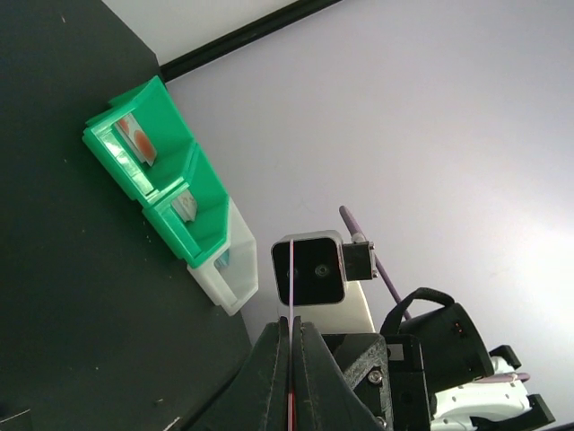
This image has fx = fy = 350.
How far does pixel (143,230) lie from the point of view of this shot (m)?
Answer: I'd estimate 0.48 metres.
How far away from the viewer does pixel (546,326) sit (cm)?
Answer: 68 centimetres.
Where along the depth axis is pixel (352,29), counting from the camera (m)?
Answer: Looks like 0.81 metres.
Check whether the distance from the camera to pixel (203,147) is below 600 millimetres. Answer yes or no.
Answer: no
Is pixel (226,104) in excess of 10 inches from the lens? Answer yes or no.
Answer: yes
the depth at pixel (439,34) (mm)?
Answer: The depth is 772 millimetres.
